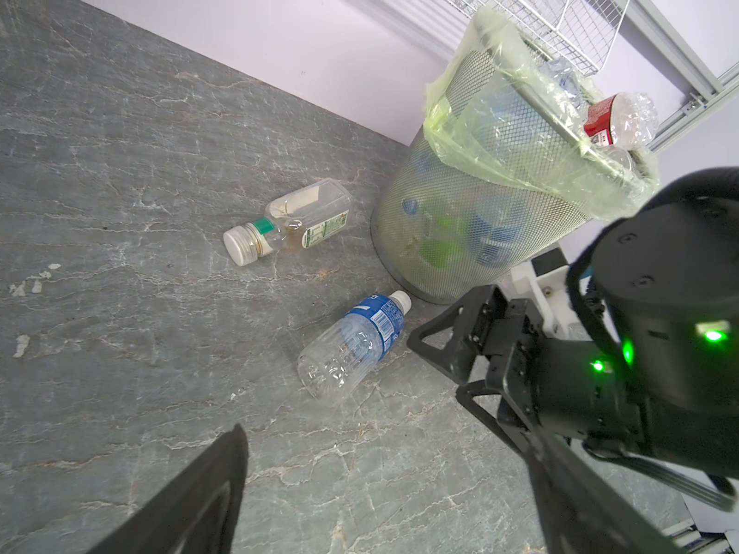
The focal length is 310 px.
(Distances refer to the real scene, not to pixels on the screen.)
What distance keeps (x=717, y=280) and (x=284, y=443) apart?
12.67 inches

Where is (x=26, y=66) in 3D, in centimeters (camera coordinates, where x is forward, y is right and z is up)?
(37.0, -39.5, 22.7)

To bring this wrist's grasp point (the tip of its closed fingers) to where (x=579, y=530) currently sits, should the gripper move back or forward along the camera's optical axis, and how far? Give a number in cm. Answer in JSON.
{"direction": "back", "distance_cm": 2.4}

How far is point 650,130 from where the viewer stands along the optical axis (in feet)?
1.140

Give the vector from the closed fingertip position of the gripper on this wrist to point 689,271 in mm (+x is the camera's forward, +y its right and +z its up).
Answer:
(9, 108, 51)

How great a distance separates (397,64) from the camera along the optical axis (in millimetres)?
571

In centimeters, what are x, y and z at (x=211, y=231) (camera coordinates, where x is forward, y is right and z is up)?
(37.8, -18.8, 5.2)

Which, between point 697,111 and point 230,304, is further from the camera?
point 697,111

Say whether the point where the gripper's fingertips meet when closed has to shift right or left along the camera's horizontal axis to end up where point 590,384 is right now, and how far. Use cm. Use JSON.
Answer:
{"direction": "right", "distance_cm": 12.1}

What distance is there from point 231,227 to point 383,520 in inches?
13.66

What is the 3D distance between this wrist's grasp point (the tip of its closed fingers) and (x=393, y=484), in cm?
28.7

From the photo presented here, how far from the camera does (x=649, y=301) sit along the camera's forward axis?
105 mm

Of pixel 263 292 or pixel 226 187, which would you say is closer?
pixel 263 292

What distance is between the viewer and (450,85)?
0.301 metres

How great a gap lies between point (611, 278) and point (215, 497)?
0.150 m

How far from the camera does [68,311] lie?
0.280 meters

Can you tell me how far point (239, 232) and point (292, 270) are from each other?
80mm

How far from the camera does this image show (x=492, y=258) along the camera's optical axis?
0.386 meters

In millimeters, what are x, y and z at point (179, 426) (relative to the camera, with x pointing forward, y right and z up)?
(276, -163, -120)

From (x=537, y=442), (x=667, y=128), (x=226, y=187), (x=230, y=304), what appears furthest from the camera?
(x=667, y=128)

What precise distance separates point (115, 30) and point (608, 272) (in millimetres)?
663

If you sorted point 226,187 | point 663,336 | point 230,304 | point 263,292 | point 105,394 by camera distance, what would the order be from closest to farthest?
1. point 663,336
2. point 105,394
3. point 230,304
4. point 263,292
5. point 226,187

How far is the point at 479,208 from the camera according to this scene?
33.8 cm

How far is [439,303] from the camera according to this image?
486 mm

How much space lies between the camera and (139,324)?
0.299 m

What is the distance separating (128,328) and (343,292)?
0.227 metres
